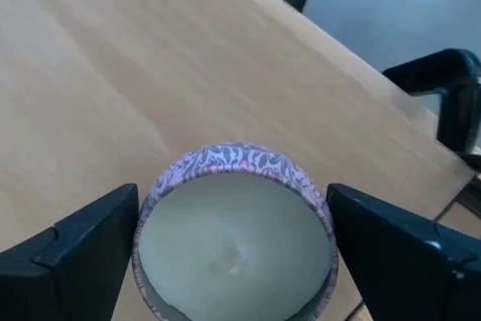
Shift the hand to face the candle holder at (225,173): how much over and up or down? Report lengths in mm.
=> left by 6mm, then up by 16mm
